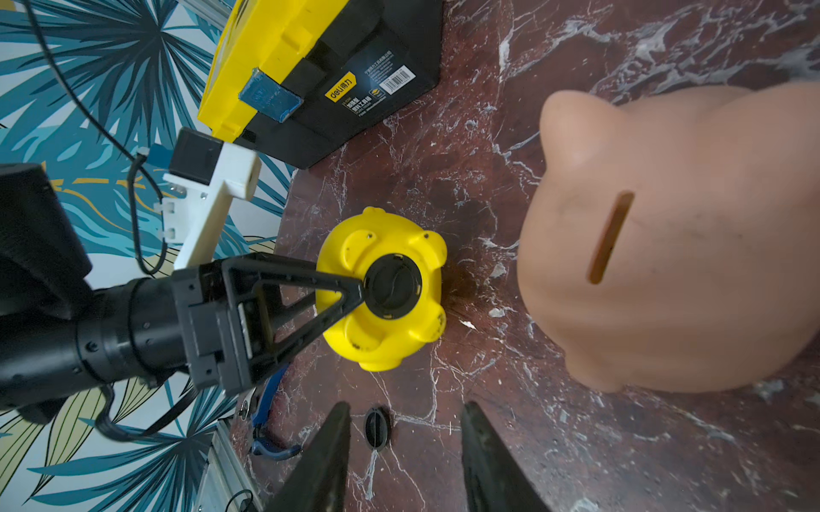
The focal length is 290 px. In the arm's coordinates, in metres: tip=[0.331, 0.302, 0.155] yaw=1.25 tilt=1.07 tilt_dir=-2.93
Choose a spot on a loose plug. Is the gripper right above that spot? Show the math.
Loose plug: at (377, 427)
Spot straight below the gripper: (551, 399)
Error right in the picture ≈ -0.170 m
Error up in the picture ≈ -0.030 m
Picture right, in the arm's axes = (cos(yaw), sin(yaw)) = (cos(1.25), sin(1.25)) = (0.315, 0.949)
Picture up, in the arm's axes = (-sin(yaw), cos(yaw)) = (-0.949, 0.315)
Move = error right × picture right + error up × picture up = -0.170 × (0.315, 0.949) + (-0.030) × (-0.949, 0.315) = (-0.025, -0.171) m
New position = tip + move = (0.331, 0.302) + (-0.025, -0.171) = (0.306, 0.131) m
Length of the move = √((-0.025)² + (-0.171)²) = 0.173 m
Lined up (within 0.02 m)? 0.173 ≥ 0.02, so no
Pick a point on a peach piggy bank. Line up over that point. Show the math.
Peach piggy bank: at (688, 243)
Spot straight below the gripper: (551, 399)
Error right in the picture ≈ 0.081 m
Error up in the picture ≈ 0.047 m
Picture right, in the arm's axes = (cos(yaw), sin(yaw)) = (cos(1.25), sin(1.25)) = (0.315, 0.949)
Picture up, in the arm's axes = (-sin(yaw), cos(yaw)) = (-0.949, 0.315)
Move = error right × picture right + error up × picture up = 0.081 × (0.315, 0.949) + 0.047 × (-0.949, 0.315) = (-0.019, 0.092) m
New position = tip + move = (0.331, 0.302) + (-0.019, 0.092) = (0.312, 0.394) m
Length of the move = √((-0.019)² + 0.092²) = 0.094 m
Lined up before the move (within 0.02 m)? 0.094 ≥ 0.02, so no
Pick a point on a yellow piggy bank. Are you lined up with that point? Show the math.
Yellow piggy bank: at (390, 341)
Spot straight below the gripper: (551, 399)
Error right in the picture ≈ -0.076 m
Error up in the picture ≈ 0.034 m
Picture right, in the arm's axes = (cos(yaw), sin(yaw)) = (cos(1.25), sin(1.25)) = (0.315, 0.949)
Picture up, in the arm's axes = (-sin(yaw), cos(yaw)) = (-0.949, 0.315)
Move = error right × picture right + error up × picture up = -0.076 × (0.315, 0.949) + 0.034 × (-0.949, 0.315) = (-0.056, -0.061) m
New position = tip + move = (0.331, 0.302) + (-0.056, -0.061) = (0.275, 0.241) m
Length of the move = √((-0.056)² + (-0.061)²) = 0.083 m
Lined up (within 0.02 m)? 0.083 ≥ 0.02, so no
